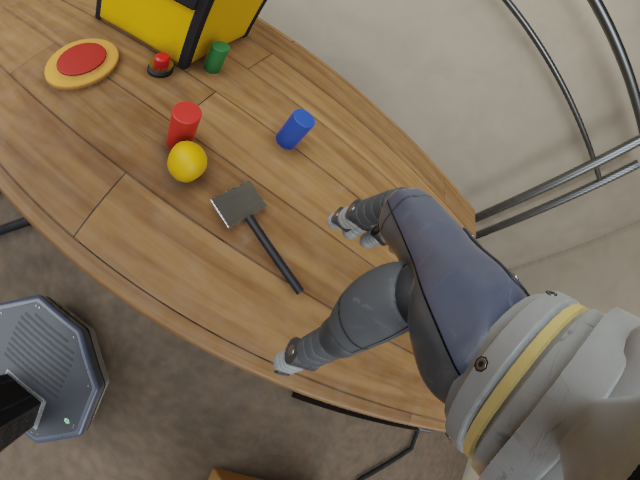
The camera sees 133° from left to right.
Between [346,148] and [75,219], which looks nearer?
[75,219]

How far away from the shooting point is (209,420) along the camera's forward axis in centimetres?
95.4

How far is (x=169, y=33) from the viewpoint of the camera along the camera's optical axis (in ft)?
1.360

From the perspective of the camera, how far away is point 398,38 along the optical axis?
138.9 cm

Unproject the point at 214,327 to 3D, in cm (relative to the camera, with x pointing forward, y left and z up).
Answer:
(38.6, 16.1, -13.3)

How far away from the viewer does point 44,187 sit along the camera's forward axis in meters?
0.278

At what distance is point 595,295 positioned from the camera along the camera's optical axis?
159.9cm

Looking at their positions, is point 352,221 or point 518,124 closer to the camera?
point 352,221

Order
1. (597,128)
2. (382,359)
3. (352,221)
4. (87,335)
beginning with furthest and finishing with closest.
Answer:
(597,128)
(87,335)
(382,359)
(352,221)

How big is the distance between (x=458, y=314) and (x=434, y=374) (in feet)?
0.066

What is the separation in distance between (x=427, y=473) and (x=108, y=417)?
211.8cm

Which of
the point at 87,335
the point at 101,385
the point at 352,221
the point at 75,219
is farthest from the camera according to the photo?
the point at 87,335

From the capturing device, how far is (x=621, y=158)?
3.831 feet

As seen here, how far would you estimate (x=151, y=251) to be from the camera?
14.42 inches

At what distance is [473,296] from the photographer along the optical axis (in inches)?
2.72

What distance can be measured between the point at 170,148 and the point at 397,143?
705 millimetres

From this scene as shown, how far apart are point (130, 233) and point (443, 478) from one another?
2.660 m

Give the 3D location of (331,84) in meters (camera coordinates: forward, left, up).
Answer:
(0.774, -0.036, 0.489)

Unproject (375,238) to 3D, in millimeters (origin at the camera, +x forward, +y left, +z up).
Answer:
(218, -44, 1)

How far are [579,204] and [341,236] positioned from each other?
2550 mm

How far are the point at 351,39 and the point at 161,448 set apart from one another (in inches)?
97.70

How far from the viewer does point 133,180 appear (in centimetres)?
37.7

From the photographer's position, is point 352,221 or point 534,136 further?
point 534,136
